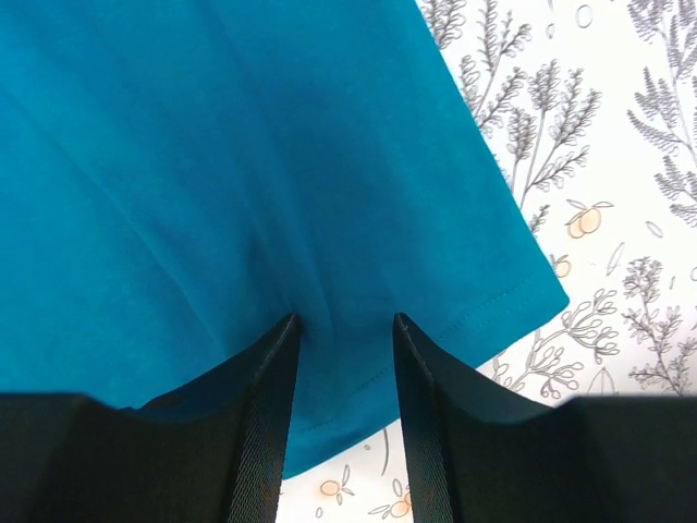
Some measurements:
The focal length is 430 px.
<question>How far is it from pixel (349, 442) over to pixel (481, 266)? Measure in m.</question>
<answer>about 0.090 metres</answer>
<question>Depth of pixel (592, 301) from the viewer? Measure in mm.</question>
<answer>about 173 millimetres</answer>
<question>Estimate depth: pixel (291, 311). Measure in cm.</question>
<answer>about 15.3 centimetres</answer>
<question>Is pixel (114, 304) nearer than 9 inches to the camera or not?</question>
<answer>yes</answer>
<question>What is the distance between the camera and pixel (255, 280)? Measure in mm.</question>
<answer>about 146 millimetres</answer>
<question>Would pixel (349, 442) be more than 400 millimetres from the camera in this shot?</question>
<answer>no</answer>
